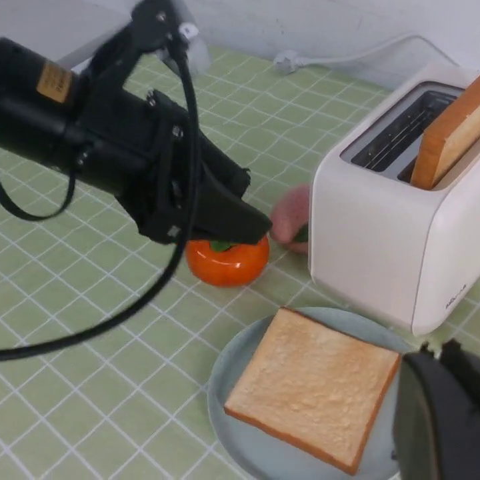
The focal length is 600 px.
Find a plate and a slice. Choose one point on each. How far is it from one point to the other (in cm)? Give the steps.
Plate: pixel (269, 459), depth ≈ 50.3 cm
Slice: pixel (308, 394), depth ≈ 50.4 cm
Offset across the image ≈ 6.2 cm
Depth offset = 50.4 - 50.3 = 0.1 cm
Total distance = √(offset across the image² + depth offset²) = √(6.2² + 0.1²) = 6.2 cm
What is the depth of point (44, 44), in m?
1.20
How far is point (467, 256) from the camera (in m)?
0.51
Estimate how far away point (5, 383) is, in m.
0.62
